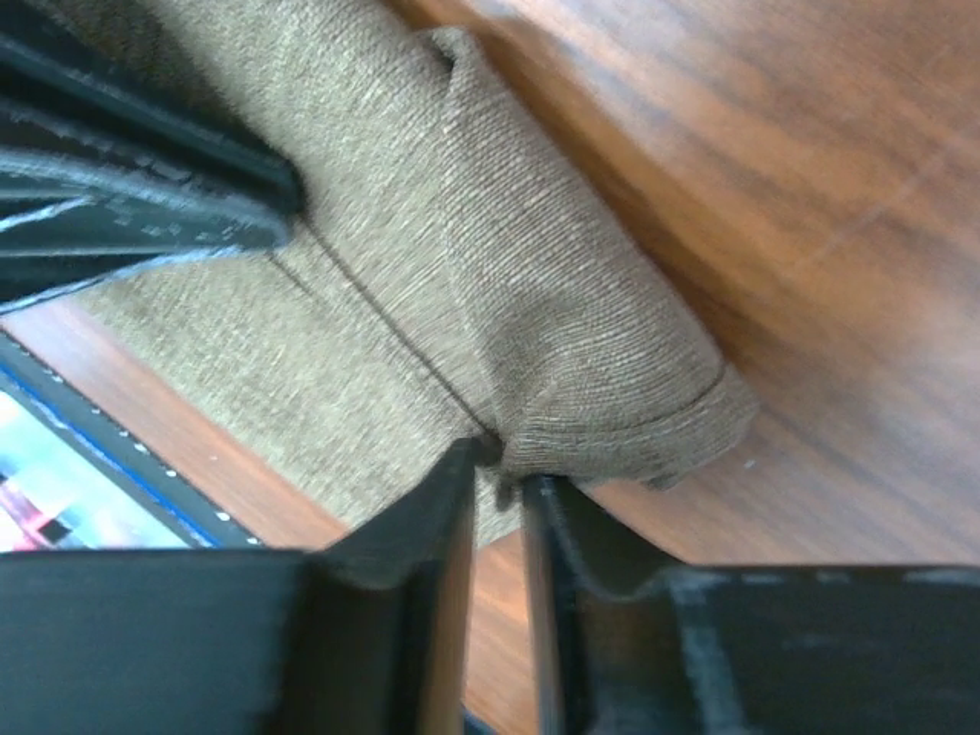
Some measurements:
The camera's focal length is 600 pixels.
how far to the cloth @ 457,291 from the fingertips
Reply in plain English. I estimate 5.2 cm.
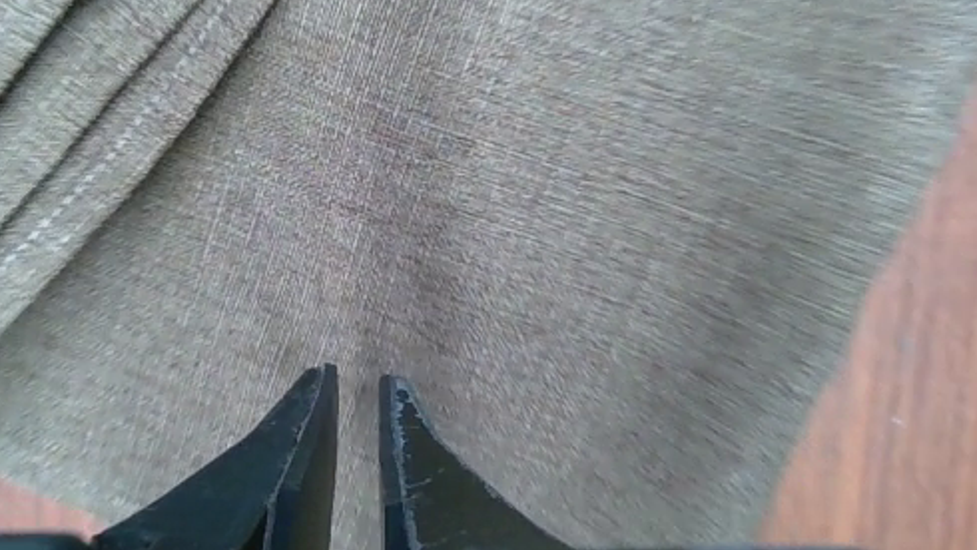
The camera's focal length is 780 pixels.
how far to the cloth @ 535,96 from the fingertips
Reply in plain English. I estimate 6.8 cm.
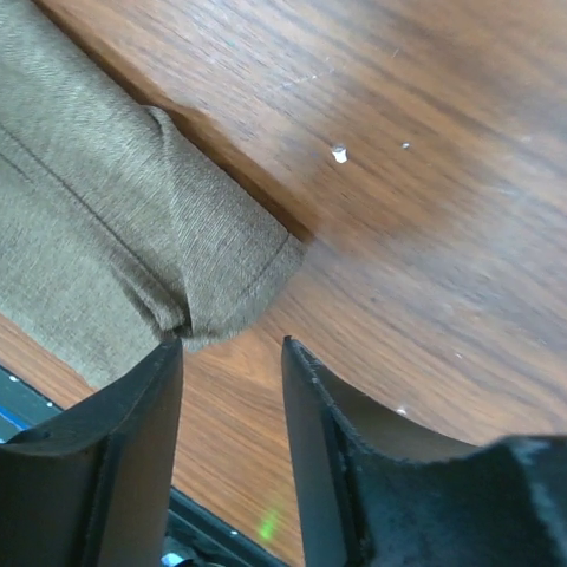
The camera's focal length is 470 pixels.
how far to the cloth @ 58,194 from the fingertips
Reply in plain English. I estimate 11.5 cm.
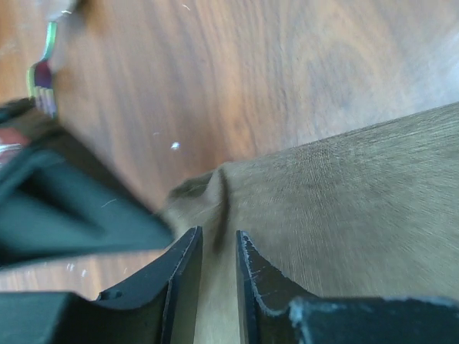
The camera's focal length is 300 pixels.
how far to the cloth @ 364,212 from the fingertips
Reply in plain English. I estimate 7.4 cm.
